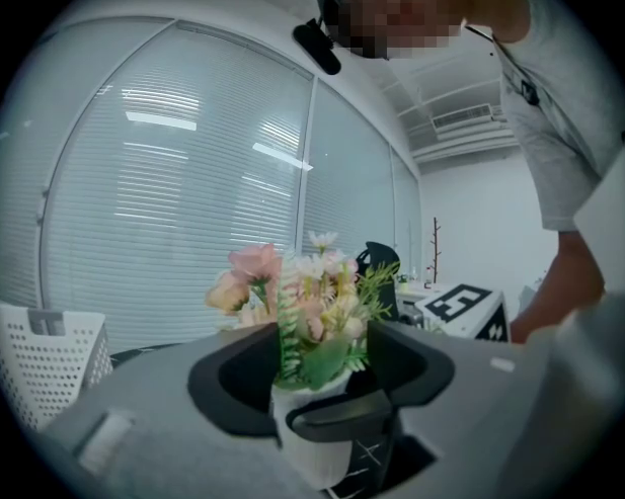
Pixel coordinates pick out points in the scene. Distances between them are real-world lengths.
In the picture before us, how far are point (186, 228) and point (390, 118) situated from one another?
2.551m

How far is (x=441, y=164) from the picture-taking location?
75.76 inches

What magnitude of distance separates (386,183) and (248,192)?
51.78 inches

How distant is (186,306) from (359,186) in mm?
1224

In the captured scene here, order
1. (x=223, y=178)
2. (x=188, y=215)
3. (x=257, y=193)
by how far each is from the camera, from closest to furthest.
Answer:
(x=188, y=215), (x=223, y=178), (x=257, y=193)

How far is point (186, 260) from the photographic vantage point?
458 mm

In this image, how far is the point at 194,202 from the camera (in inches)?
18.60

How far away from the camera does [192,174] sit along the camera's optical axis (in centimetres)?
46.0

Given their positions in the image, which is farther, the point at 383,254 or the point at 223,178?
the point at 383,254

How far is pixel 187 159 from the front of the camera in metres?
0.441

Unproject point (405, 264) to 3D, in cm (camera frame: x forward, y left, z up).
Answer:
(161.3, -109.3, -17.9)

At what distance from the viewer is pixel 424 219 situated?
2.077m

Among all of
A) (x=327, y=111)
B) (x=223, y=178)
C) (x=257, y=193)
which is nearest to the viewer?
(x=223, y=178)

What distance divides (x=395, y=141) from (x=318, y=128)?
142.4cm

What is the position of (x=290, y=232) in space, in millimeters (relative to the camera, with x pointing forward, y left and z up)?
(719, 106, 82)

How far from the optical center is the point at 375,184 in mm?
1210

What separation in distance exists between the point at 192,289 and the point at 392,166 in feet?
6.545

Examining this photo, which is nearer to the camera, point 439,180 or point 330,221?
point 330,221

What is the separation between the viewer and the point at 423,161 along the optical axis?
6.451ft

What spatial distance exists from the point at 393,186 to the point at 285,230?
1375 millimetres

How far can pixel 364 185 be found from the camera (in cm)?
110.8

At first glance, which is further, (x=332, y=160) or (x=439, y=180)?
(x=439, y=180)

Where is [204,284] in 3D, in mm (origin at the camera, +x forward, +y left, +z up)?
(494, 404, -132)
